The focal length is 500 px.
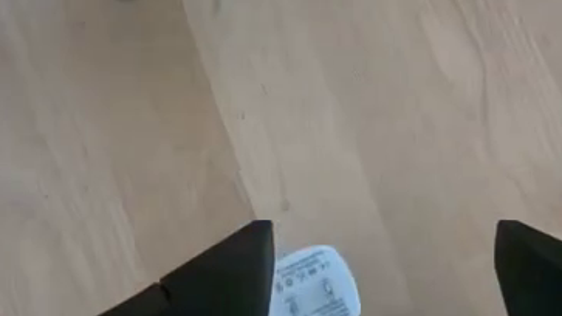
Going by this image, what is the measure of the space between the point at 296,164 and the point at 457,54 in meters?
0.082

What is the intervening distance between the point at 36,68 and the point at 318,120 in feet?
0.375

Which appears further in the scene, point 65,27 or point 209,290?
point 65,27

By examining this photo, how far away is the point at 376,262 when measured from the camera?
0.192 m

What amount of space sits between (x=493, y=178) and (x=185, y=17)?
14.2 centimetres

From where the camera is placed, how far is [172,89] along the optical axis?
0.683 feet

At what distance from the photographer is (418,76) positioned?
0.205m

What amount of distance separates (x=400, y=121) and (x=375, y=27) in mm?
42

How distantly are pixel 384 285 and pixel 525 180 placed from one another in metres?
0.072

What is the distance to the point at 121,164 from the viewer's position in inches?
8.03

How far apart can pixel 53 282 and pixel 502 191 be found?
177mm

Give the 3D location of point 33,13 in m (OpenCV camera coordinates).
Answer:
(-0.100, -0.059, 0.216)

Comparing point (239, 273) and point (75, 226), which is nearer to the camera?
point (239, 273)

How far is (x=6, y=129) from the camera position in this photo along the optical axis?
0.683 feet

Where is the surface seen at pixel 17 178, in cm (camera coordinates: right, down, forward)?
(-10.0, 0.8, 20.5)

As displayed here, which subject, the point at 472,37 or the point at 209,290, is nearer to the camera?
the point at 209,290

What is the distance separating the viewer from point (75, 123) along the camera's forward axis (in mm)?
208

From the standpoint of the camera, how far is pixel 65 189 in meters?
0.203

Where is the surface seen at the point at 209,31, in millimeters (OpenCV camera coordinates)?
(-29, -52, 212)

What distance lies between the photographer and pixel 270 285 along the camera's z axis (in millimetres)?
104

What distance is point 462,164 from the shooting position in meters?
0.198
